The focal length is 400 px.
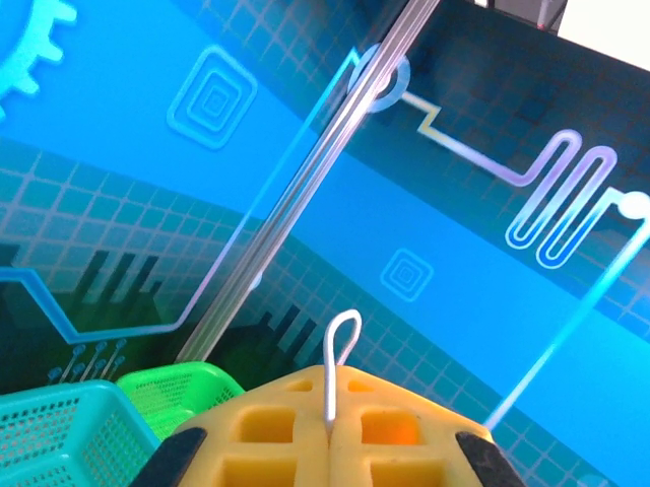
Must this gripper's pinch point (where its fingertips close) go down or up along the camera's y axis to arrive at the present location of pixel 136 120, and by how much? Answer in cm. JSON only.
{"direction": "up", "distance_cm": 17.4}

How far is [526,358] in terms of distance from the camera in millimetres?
607

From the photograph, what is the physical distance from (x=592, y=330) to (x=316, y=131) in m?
0.551

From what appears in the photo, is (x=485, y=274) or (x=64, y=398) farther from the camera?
(x=485, y=274)

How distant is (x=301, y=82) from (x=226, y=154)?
0.544 ft

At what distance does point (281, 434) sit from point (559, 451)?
2.227 ft

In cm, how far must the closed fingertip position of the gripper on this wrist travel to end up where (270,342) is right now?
71.5

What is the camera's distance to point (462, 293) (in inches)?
25.65

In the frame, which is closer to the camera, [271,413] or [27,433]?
[271,413]

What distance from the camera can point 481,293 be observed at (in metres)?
0.640

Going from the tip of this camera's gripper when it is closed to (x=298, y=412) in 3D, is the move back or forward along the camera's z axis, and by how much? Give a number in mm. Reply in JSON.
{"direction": "back", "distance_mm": 23}

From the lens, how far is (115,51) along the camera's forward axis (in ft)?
1.268

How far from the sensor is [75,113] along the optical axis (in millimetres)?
390

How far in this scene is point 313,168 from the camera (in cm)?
74.8

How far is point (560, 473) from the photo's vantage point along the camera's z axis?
1.898 feet

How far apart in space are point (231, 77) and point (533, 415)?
65.7 cm

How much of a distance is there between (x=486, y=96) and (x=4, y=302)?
0.741 meters

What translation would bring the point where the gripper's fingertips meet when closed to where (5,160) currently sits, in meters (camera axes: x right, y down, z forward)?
(-0.300, -0.111, 0.272)

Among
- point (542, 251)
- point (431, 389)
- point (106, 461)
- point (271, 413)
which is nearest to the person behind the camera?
point (271, 413)

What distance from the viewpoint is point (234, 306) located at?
31.68 inches

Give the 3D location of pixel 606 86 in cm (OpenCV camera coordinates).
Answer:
(42.8, -23.7, 59.3)

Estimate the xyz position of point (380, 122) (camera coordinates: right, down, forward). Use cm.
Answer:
(10.2, -22.3, 73.0)

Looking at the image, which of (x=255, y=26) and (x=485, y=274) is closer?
(x=255, y=26)

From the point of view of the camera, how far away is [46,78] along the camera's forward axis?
35.4cm

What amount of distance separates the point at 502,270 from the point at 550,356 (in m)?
0.146

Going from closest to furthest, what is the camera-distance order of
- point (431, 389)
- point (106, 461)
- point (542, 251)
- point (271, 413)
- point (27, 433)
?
1. point (271, 413)
2. point (27, 433)
3. point (106, 461)
4. point (542, 251)
5. point (431, 389)

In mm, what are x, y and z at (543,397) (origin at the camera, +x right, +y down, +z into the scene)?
(332, 234, 594)
